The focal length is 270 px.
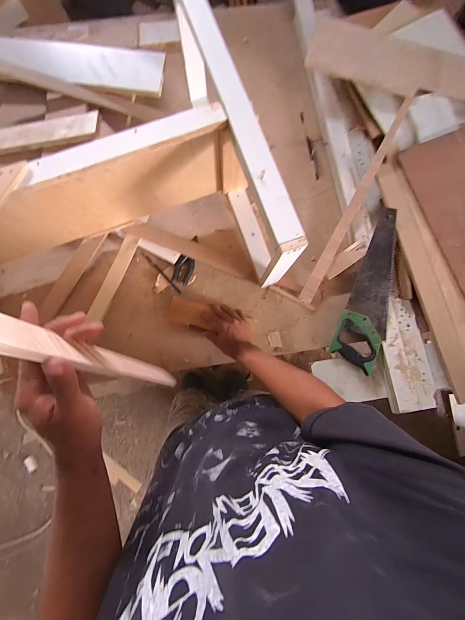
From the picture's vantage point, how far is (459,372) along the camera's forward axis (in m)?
0.673

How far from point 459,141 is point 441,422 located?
1210mm

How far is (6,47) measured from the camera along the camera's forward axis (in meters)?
0.720

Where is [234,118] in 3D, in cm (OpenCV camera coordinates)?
(0.4, -34.7, 48.2)

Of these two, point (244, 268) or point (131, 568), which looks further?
point (244, 268)

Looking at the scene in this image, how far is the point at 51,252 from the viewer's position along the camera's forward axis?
0.755 meters

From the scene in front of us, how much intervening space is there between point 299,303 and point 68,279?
0.629 meters

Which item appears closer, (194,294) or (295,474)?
(295,474)

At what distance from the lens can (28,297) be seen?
28.85 inches

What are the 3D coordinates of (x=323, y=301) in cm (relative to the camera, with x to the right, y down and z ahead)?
(25.4, -2.4, 74.1)

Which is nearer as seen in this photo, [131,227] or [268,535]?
[268,535]

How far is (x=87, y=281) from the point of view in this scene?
2.436ft

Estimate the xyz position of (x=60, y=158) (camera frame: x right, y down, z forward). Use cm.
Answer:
(-31.2, -27.5, 48.3)

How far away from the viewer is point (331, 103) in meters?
0.809

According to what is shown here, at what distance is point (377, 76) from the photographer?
74.8cm

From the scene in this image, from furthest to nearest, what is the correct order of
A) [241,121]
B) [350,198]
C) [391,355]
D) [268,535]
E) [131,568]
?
[350,198], [391,355], [241,121], [131,568], [268,535]

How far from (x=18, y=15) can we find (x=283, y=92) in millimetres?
1206

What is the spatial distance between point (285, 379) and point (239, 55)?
3.389 ft

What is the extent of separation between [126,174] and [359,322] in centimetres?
65.1

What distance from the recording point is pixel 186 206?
2.553 ft

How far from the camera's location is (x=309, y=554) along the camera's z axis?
193mm

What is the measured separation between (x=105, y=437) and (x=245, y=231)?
48.25 inches

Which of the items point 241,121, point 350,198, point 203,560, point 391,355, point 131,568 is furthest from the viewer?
point 350,198
